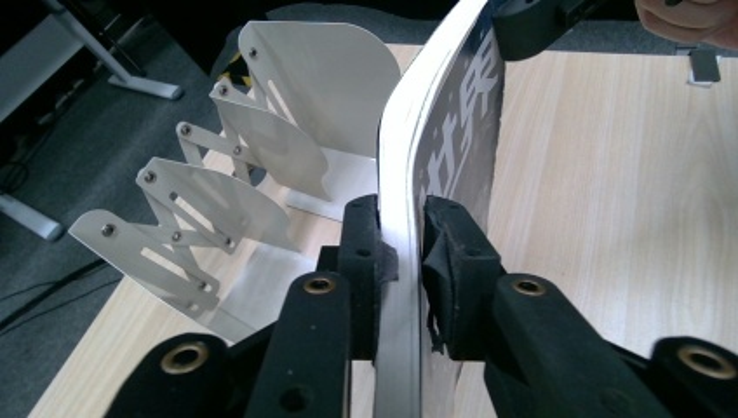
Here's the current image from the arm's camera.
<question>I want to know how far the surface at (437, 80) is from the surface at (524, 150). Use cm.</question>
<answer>31.0</answer>
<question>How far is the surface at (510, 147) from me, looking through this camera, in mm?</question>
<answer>395</answer>
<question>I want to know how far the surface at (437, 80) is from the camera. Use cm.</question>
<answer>11.4</answer>
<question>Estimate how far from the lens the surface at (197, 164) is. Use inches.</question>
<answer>12.9</answer>
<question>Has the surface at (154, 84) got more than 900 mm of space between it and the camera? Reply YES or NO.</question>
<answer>YES</answer>
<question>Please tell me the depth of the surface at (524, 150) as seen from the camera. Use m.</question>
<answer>0.390</answer>
